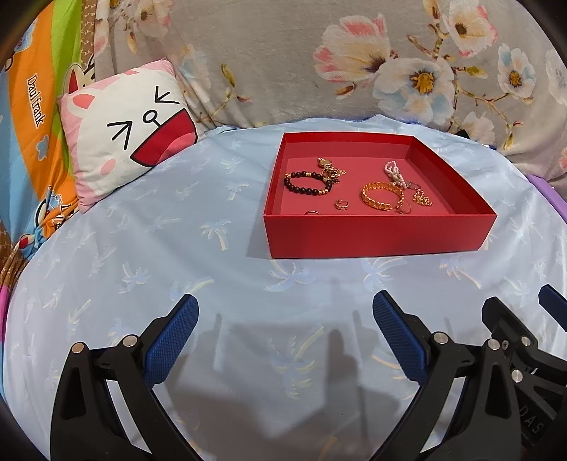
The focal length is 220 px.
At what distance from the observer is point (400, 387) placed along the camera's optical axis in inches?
3.89

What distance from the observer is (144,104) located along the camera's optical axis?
362mm

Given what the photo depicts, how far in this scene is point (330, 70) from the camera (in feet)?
1.289

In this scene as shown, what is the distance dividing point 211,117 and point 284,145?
0.345 m

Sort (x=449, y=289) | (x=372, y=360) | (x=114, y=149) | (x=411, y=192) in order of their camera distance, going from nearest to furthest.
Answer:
(x=372, y=360) → (x=449, y=289) → (x=411, y=192) → (x=114, y=149)

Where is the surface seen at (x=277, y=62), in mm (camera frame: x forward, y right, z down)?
(397, -15, -390)

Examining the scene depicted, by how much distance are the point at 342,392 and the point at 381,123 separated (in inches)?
19.53

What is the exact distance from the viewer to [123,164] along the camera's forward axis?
0.357m

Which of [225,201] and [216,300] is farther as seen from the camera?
[225,201]

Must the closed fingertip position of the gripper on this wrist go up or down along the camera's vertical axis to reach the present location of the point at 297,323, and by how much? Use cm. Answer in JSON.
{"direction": "down", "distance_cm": 3.3}

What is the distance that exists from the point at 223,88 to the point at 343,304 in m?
0.564

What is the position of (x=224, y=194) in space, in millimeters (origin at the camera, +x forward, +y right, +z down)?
(298, -84, -50)

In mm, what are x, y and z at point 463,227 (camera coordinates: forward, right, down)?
(157, 172, -3)

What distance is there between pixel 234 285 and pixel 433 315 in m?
0.168

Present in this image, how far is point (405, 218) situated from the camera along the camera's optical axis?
0.157 m

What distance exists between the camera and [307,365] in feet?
0.403

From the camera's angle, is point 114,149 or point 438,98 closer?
point 114,149

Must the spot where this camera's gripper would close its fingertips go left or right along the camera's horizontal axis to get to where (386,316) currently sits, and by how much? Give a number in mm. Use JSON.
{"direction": "right", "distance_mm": 50}

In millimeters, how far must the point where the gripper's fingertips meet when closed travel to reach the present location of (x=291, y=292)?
43

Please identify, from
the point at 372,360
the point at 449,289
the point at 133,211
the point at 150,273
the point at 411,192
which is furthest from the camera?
the point at 133,211

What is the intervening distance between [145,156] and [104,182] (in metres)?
0.111

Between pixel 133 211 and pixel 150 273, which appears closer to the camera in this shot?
pixel 150 273

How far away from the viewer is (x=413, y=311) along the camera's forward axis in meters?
0.141

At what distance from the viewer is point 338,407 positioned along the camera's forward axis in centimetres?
9.7

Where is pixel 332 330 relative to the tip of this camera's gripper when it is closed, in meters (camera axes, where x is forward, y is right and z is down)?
(0.011, 0.035, 0.036)

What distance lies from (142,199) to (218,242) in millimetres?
213

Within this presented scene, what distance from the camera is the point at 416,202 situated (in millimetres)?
247
